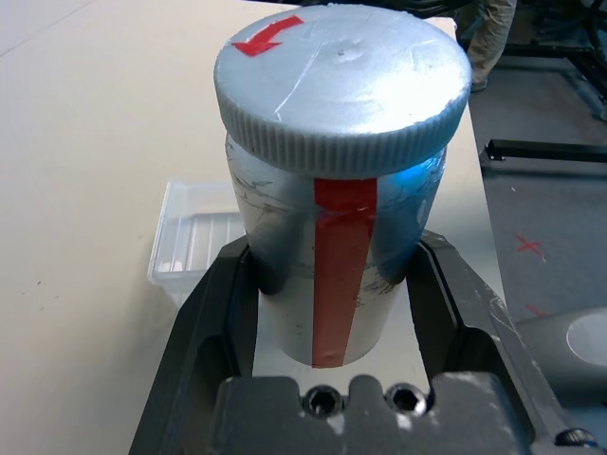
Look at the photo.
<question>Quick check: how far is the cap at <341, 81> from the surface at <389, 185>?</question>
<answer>The Euclidean distance from the cap at <341, 81> to the surface at <389, 185> measures 0.021 metres.</answer>
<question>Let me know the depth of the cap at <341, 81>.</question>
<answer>The z-distance from the camera to the cap at <341, 81> is 0.069 metres.</answer>
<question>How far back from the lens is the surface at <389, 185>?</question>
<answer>From the lens, the surface at <389, 185> is about 0.072 metres away.</answer>
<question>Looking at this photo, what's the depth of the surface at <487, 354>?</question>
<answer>In camera coordinates, the surface at <487, 354> has a depth of 0.075 metres.</answer>
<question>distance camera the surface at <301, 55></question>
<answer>From where the picture was taken, the surface at <301, 55> is about 0.074 metres away.</answer>
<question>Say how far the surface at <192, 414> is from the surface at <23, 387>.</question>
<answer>The distance from the surface at <192, 414> to the surface at <23, 387> is 0.213 metres.</answer>
